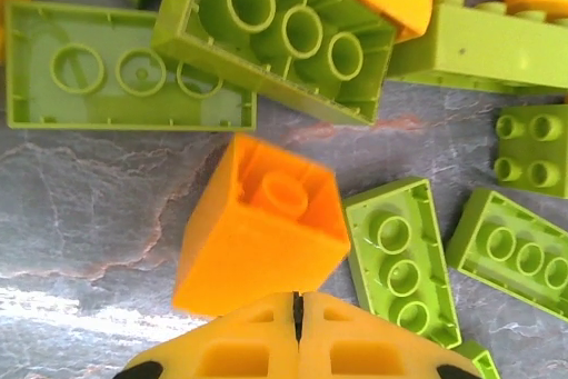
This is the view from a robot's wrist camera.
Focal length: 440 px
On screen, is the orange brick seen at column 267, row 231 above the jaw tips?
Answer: yes
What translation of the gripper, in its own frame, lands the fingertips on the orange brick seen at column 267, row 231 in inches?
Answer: left by 0.3 inches, up by 0.5 inches, forward by 0.5 inches
